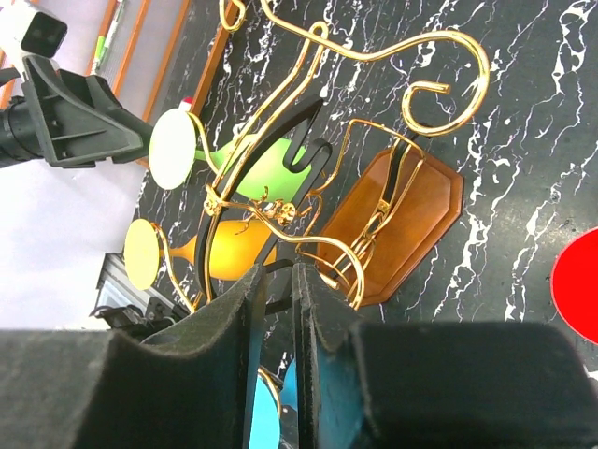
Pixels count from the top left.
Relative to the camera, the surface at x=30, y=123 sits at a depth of 365 mm.
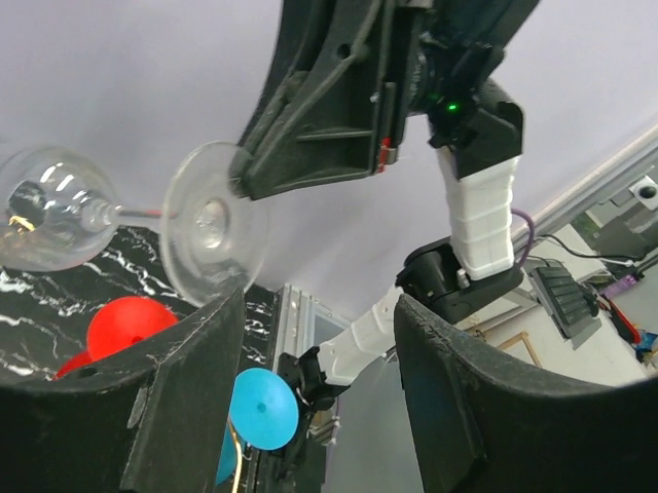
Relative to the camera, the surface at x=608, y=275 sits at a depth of 2639 mm.
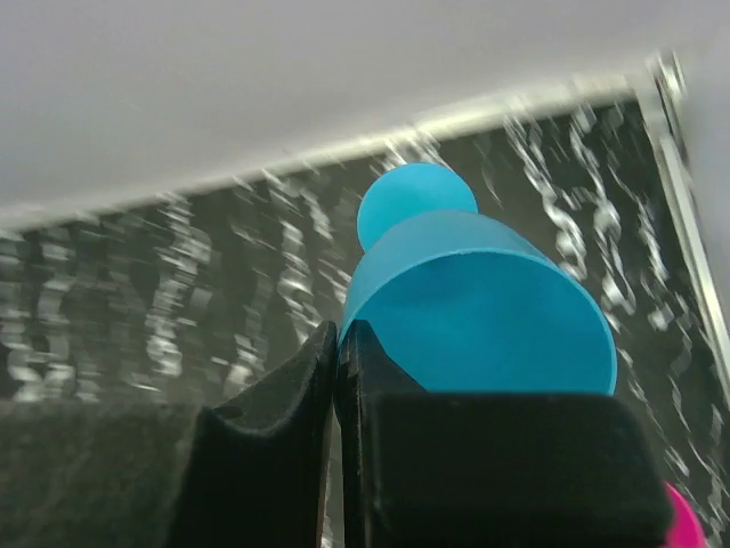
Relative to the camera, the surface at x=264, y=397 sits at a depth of 84 mm.
